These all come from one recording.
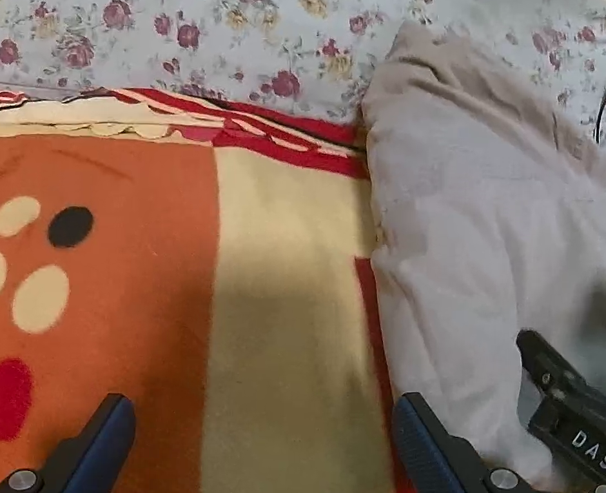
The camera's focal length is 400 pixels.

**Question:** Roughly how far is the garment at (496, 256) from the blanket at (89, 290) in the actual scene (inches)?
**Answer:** 7.5

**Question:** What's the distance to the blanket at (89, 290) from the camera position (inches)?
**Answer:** 6.4

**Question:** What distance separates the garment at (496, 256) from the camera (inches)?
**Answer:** 6.9

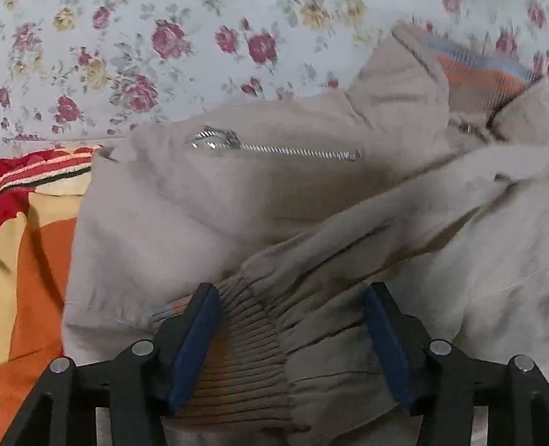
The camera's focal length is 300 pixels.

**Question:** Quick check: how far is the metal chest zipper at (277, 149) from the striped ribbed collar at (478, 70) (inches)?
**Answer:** 6.4

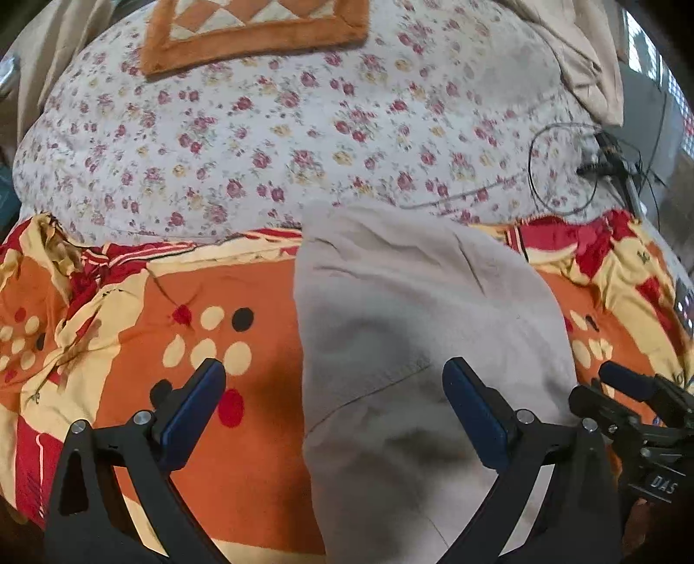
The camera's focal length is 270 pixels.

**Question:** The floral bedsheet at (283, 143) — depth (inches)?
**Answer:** 14.1

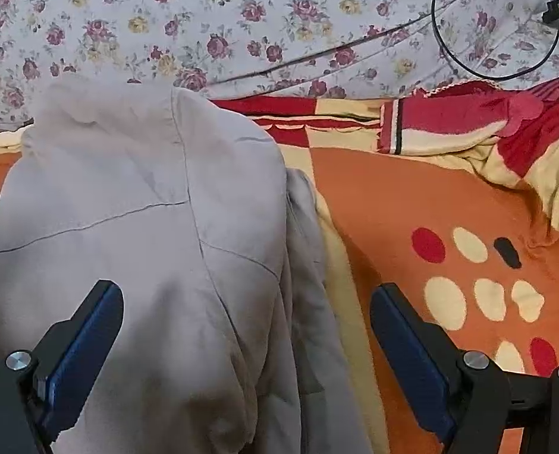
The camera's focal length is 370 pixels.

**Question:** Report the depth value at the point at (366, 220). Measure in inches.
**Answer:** 11.1

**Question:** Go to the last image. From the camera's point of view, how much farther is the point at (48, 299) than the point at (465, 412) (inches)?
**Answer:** 3.5

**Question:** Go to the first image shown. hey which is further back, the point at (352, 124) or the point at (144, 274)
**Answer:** point at (352, 124)

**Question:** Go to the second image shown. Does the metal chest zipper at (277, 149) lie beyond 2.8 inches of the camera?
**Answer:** yes

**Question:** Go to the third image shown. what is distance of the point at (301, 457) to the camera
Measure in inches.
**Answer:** 6.7

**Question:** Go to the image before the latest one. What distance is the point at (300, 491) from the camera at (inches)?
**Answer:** 5.9

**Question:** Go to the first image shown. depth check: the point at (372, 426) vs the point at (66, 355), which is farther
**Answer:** point at (372, 426)

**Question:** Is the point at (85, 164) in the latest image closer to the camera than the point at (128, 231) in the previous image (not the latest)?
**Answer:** yes

